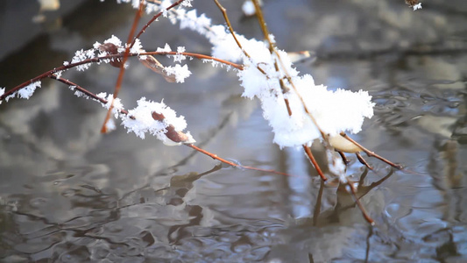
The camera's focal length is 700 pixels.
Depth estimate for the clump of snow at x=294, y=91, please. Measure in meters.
approximately 0.492 m
